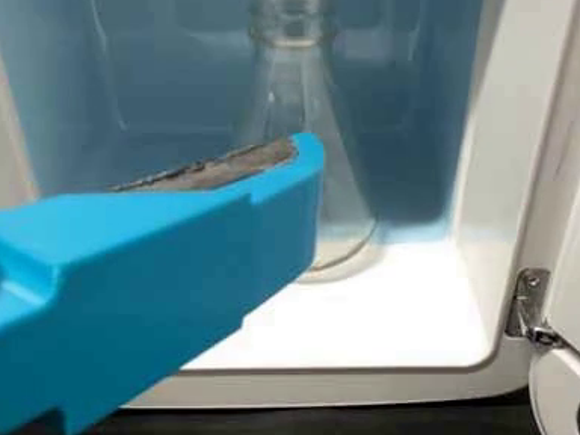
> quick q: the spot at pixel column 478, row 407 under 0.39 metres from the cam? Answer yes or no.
Yes
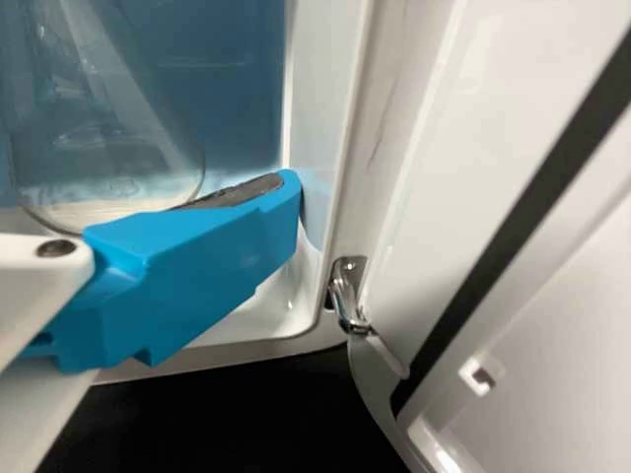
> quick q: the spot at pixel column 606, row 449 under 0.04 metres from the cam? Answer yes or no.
No
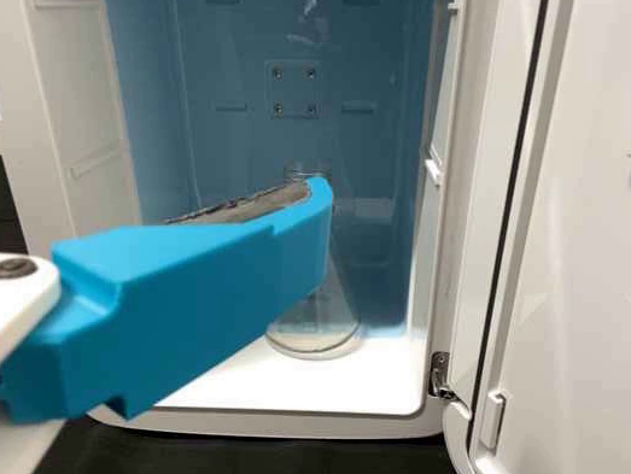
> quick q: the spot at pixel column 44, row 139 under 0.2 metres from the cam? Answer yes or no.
No
